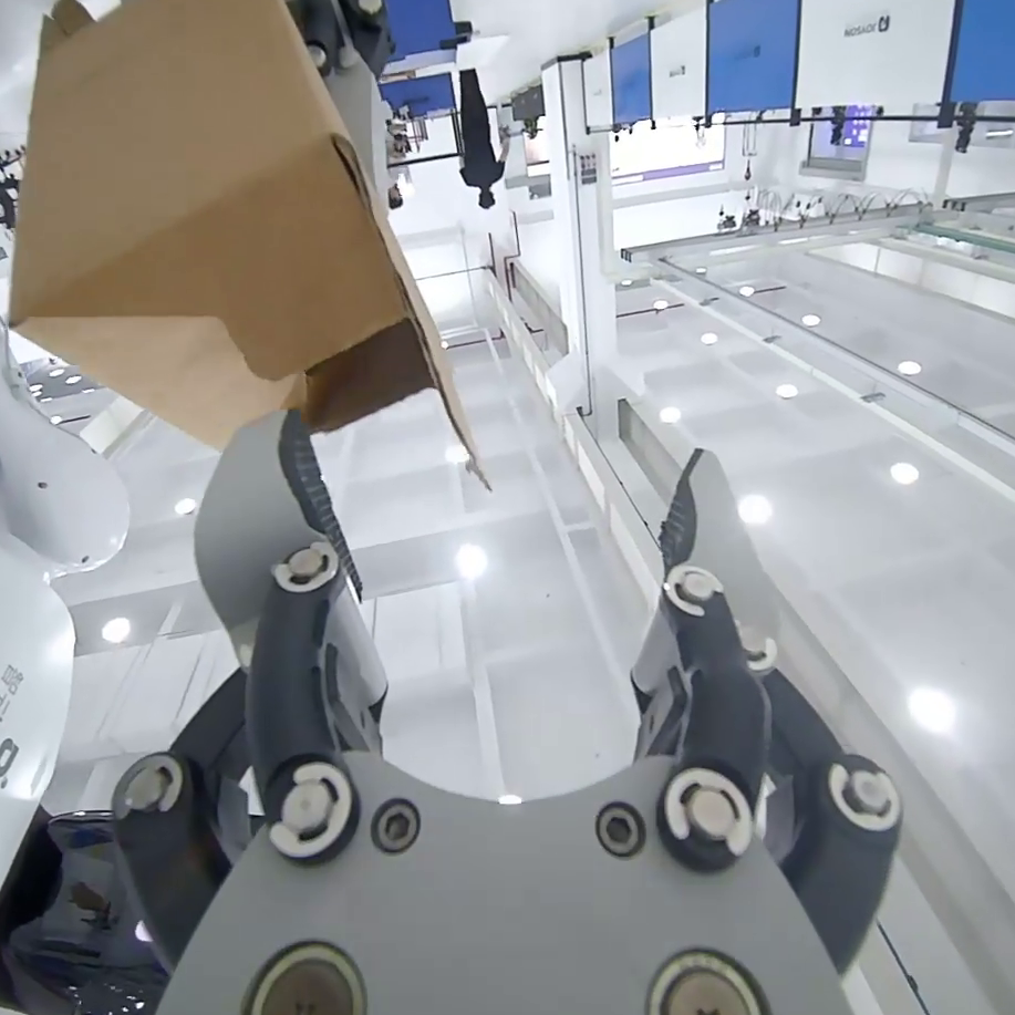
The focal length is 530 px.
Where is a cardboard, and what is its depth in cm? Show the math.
Position in the image: (209, 256)
Endpoints: (22, 334), (370, 184)
Apparent size = √((370 − 22)² + (334 − 184)²) = 379 px
True size ≈ 7.8 cm
Depth = focal length × true size ÷ apparent size = 530 × 7.8 ÷ 379 = 10.9 cm
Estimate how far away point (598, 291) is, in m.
6.813
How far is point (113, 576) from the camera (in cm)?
571.9
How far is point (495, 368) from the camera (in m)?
8.791
